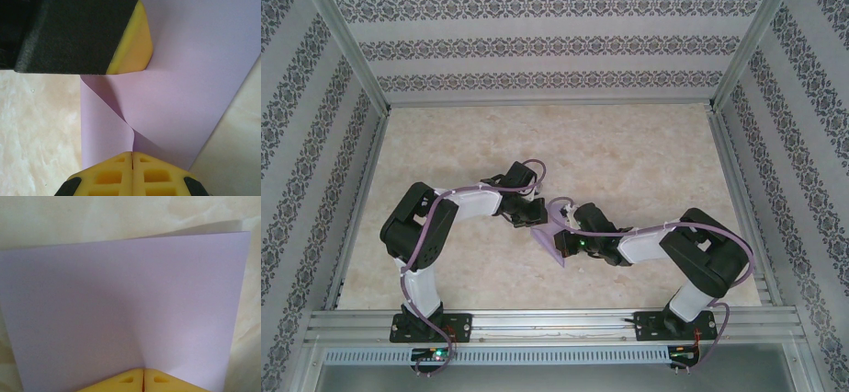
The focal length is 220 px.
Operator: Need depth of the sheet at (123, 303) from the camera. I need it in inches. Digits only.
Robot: 3.1
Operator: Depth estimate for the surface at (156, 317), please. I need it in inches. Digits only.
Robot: 3.4
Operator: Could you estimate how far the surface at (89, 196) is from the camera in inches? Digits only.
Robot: 2.5
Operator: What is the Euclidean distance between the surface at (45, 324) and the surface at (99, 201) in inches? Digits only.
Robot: 1.6
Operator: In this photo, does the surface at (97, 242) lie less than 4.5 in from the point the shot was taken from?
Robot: yes
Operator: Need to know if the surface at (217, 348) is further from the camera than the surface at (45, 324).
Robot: yes
